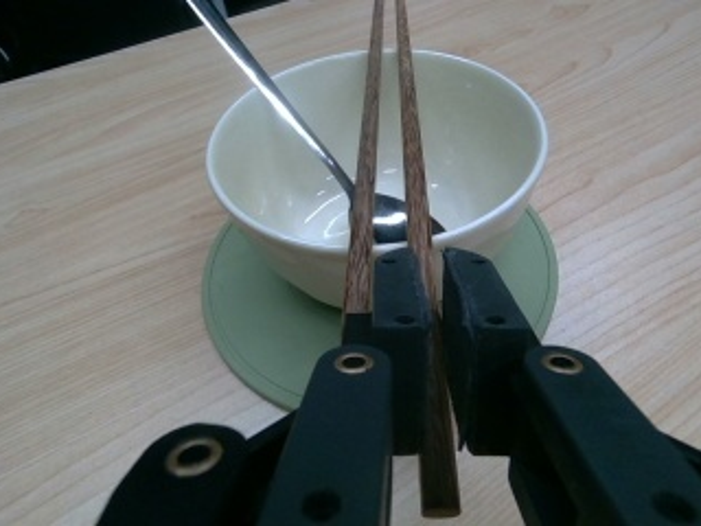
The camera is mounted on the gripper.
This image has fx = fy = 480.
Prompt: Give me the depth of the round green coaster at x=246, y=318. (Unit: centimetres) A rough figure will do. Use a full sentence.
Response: From where the picture was taken, the round green coaster at x=246, y=318 is about 20 centimetres away.

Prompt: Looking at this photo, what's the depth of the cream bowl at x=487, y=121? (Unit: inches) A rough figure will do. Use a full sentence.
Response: The cream bowl at x=487, y=121 lies at roughly 8 inches from the camera.

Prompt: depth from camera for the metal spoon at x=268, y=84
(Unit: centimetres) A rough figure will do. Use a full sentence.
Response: The camera is separated from the metal spoon at x=268, y=84 by 20 centimetres.

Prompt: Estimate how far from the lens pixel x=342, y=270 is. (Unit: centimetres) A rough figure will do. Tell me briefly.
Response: The range from the camera to pixel x=342, y=270 is 14 centimetres.

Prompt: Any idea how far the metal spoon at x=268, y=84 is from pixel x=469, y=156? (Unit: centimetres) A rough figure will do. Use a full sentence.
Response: The estimated distance from pixel x=469, y=156 to the metal spoon at x=268, y=84 is 9 centimetres.

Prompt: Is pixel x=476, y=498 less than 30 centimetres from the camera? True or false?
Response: True

